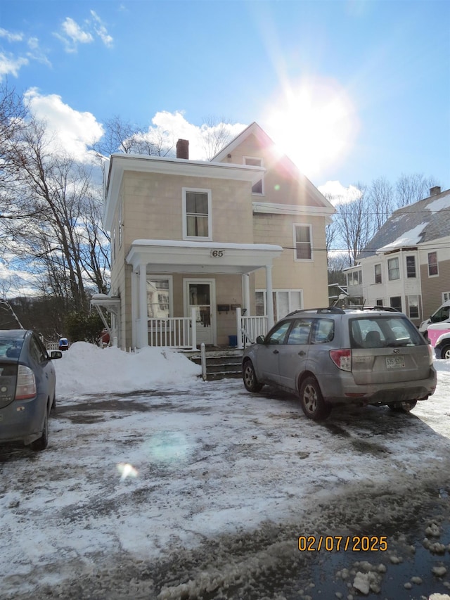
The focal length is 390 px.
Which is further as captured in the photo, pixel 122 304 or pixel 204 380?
pixel 122 304

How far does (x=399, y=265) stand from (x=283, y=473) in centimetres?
2878

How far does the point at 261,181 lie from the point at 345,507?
15078 millimetres

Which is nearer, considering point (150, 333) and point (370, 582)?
point (370, 582)

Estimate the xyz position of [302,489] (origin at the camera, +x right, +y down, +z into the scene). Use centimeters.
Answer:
(69, 168, 350)

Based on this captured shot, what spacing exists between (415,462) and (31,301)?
3391 cm

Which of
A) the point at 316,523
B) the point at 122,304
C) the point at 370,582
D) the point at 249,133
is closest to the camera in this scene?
the point at 370,582

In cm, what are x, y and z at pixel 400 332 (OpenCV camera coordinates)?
(249, 46, 556)

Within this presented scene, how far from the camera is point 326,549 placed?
264 cm

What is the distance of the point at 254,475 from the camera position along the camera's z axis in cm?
381

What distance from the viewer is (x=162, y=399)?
7730 mm

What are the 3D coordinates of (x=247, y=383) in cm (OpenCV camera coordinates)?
(48, 175, 822)

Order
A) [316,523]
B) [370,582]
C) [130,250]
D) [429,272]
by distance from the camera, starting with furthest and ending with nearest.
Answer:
[429,272], [130,250], [316,523], [370,582]

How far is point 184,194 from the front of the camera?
1345cm

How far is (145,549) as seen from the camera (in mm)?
2637

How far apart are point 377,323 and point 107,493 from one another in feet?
13.4

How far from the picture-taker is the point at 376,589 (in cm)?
222

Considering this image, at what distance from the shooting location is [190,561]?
2.50 m

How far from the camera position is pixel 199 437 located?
5016 mm

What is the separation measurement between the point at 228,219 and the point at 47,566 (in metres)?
12.4

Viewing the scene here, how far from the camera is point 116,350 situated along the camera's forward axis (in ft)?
35.7

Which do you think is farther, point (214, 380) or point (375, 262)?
point (375, 262)

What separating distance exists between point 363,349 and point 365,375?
33 cm
